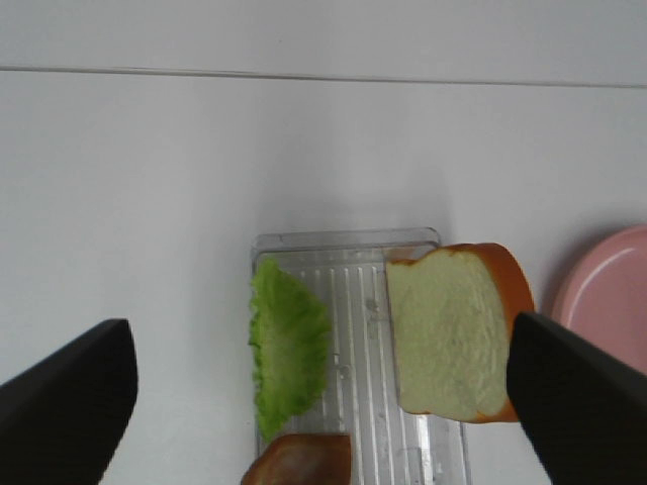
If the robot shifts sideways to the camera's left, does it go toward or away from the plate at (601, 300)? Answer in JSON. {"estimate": "away from"}
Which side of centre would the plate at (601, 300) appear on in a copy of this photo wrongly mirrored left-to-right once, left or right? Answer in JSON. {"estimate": "left"}
